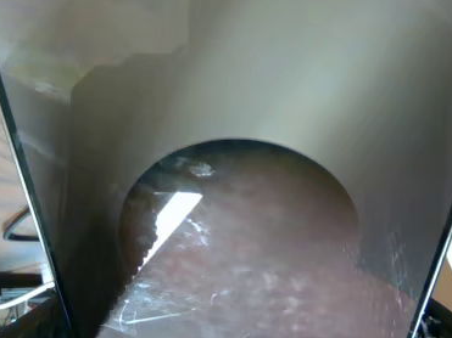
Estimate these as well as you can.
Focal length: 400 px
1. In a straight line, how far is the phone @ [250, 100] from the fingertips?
The phone @ [250, 100] is 5.5 centimeters away.
